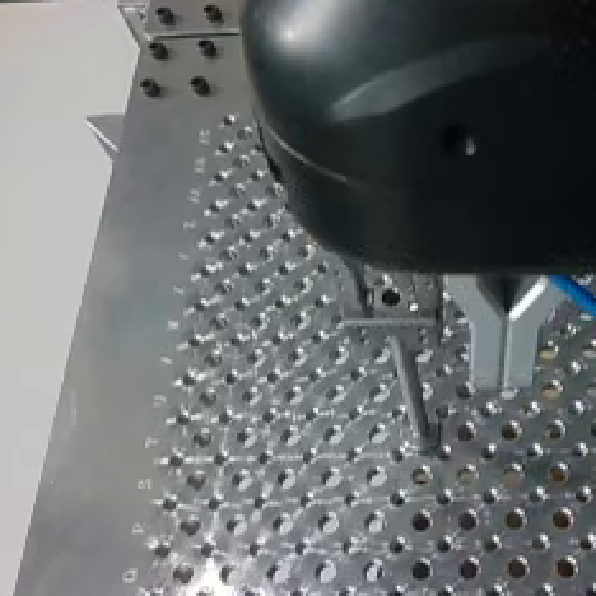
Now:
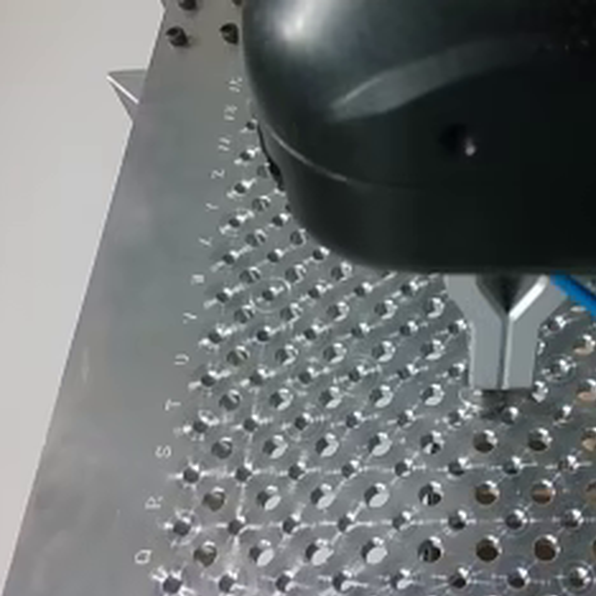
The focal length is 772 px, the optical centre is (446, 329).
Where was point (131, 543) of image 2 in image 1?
[121, 563]
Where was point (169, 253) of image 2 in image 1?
[146, 301]
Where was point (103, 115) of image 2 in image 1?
[81, 153]
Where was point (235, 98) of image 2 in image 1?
[204, 150]
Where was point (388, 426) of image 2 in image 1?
[339, 462]
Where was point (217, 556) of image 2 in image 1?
[193, 576]
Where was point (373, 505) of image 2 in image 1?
[325, 532]
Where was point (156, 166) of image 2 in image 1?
[133, 216]
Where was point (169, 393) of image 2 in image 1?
[149, 432]
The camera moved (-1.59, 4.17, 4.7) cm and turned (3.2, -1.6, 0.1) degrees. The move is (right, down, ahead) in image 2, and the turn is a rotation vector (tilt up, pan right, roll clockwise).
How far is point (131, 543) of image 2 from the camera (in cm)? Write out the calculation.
Same point in image 1: (121, 563)
Lens distortion: small
With the camera's turn undone = (121, 563) rotated by (-3.2, 1.6, -0.1) degrees = (141, 609)
Parallax in y = 609 - 543 = 66 px
Pixels from centre = 609 - 329 = 280 px
Depth = (focal length × move down - pixels from centre × move ahead) / parallax = (772 × 4.17 - 280 × 4.7) / 66 = (3219.24 - 1316) / 66 = 1903.24 / 66 = 28.8 cm
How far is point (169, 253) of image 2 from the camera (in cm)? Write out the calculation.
Same point in image 1: (146, 301)
Lens distortion: small
With the camera's turn undone = (146, 301) rotated by (-3.2, 1.6, -0.1) degrees = (171, 345)
Parallax in y = 345 - 253 = 92 px
Pixels from centre = 345 - 329 = 16 px
Depth = (focal length × move down - pixels from centre × move ahead) / parallax = (772 × 4.17 - 16 × 4.7) / 92 = (3219.24 - 75.2) / 92 = 3144.04 / 92 = 34.2 cm
